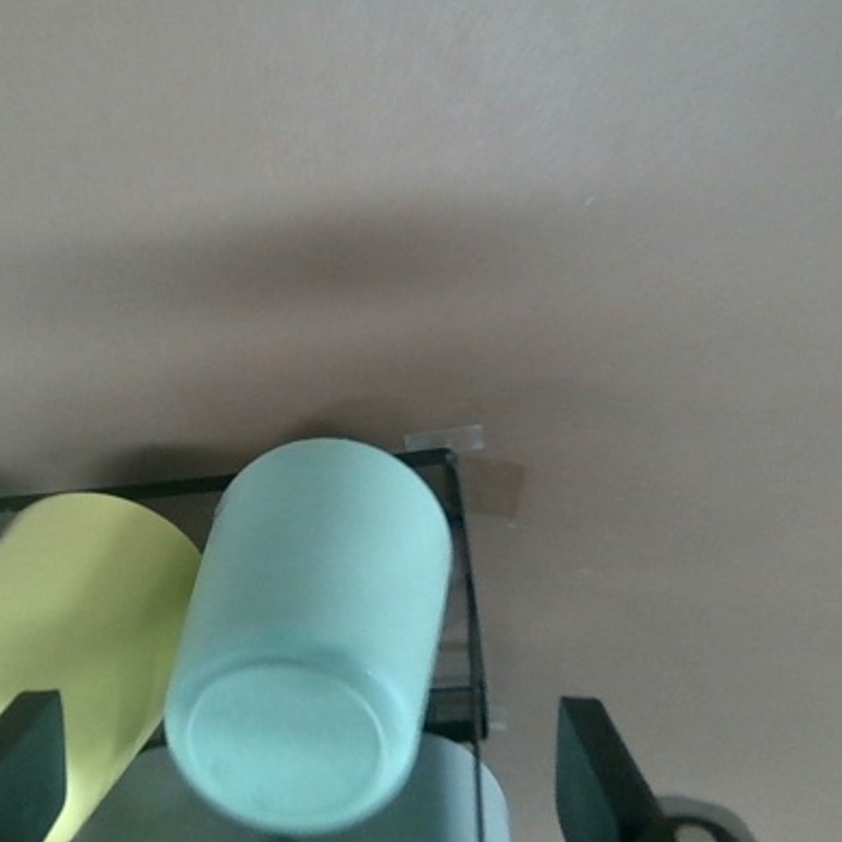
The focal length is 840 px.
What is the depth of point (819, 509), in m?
0.329
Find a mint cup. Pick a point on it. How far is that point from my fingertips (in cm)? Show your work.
Where the fingertips would meet: at (318, 715), depth ≈ 16.4 cm
Mint cup: at (317, 646), depth ≈ 18.5 cm
Forward = object depth − fingertip depth = 18.5 − 16.4 = 2.1 cm
Right of the fingertips ≈ -0.2 cm
Down from the fingertips ≈ -0.8 cm
Total distance = √(forward² + right² + down²) = √(2.1² + (-0.2)² + (-0.8)²) = 2.3 cm
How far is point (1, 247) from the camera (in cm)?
31.8
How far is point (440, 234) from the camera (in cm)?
30.6
